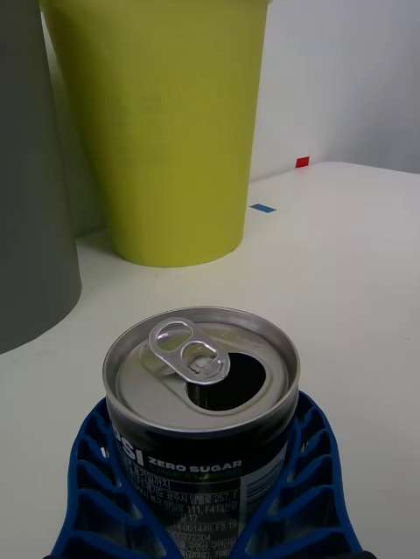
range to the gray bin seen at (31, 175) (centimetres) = 22.8
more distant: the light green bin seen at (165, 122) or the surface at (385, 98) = surface at (385, 98)
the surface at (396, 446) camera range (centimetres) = 17.7
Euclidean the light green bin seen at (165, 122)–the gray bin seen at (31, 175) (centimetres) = 11.4
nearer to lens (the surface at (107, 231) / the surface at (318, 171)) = surface at (107, 231)
